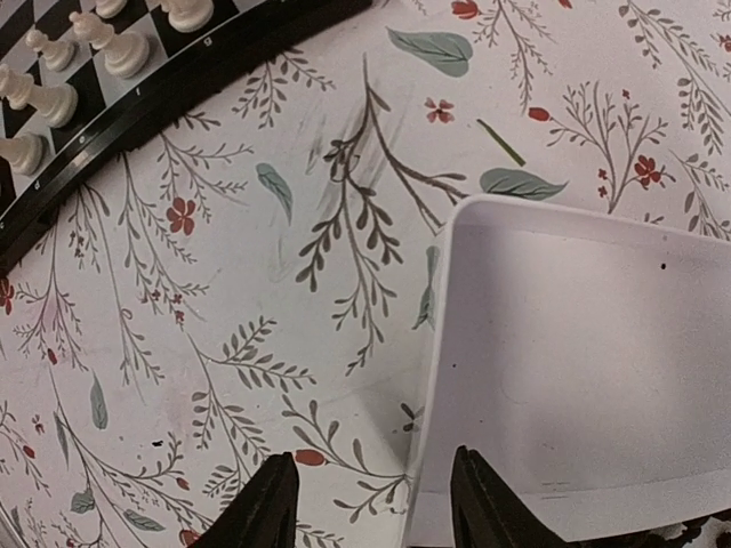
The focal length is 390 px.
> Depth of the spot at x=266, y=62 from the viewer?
approximately 13.2 centimeters
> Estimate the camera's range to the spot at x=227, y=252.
approximately 13.3 centimeters
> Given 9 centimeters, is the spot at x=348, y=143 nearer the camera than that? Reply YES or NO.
NO
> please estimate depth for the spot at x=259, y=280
approximately 13.2 centimeters
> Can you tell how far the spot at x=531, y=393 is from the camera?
approximately 12.4 centimeters
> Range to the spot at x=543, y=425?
approximately 12.4 centimeters
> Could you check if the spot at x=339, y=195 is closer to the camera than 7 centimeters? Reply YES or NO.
NO
